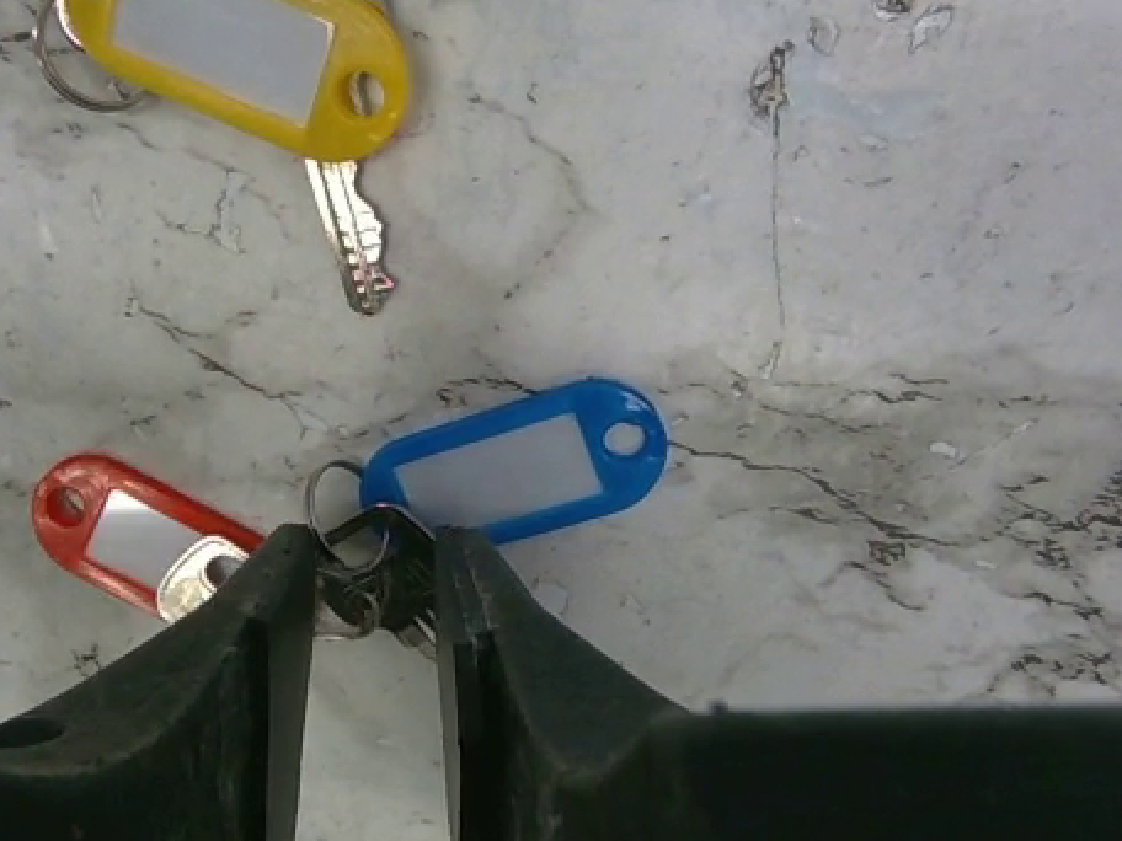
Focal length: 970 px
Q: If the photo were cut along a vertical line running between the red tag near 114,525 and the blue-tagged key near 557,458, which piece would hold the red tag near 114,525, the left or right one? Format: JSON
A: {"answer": "left"}
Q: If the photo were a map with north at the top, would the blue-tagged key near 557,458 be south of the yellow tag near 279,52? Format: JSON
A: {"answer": "yes"}
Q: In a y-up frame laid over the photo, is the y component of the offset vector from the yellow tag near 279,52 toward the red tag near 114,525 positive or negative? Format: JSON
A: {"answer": "negative"}
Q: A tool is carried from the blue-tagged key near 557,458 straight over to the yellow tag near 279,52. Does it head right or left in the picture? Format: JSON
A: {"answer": "left"}
